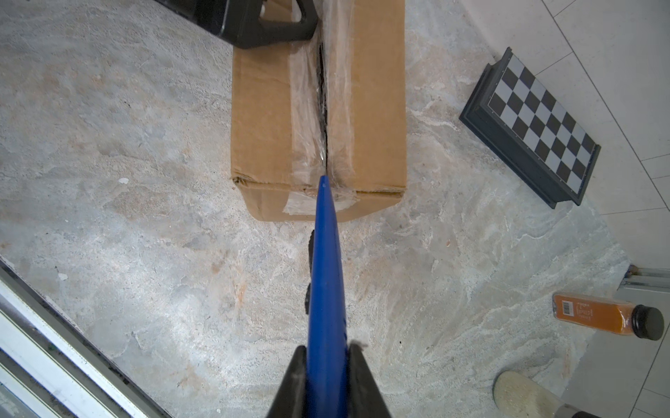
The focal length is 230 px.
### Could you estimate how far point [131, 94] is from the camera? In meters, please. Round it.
0.27 meters

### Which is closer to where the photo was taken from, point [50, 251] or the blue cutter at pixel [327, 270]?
the blue cutter at pixel [327, 270]

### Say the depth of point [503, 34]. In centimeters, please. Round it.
42 centimeters

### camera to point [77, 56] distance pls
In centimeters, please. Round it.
26 centimeters

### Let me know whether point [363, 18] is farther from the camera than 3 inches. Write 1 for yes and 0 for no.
1

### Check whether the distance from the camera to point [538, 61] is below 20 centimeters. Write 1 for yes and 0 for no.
0

